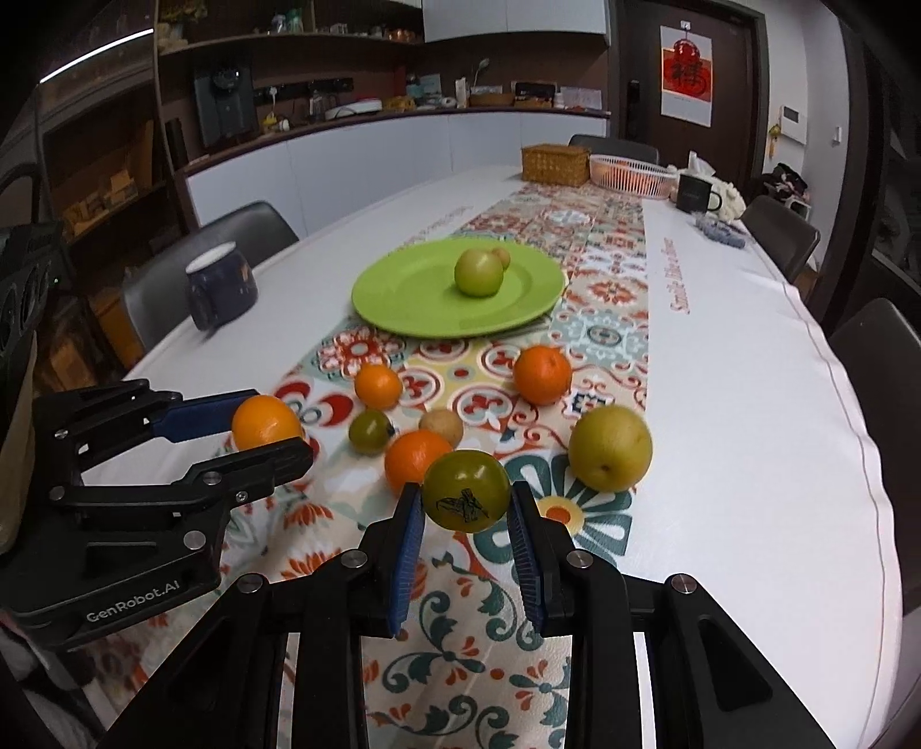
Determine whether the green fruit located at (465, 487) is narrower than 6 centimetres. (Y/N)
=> Y
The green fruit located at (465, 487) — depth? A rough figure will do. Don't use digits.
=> ten centimetres
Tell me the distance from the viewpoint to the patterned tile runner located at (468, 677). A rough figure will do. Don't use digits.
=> thirteen centimetres
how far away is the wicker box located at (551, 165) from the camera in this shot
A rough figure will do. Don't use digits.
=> seventy-four centimetres
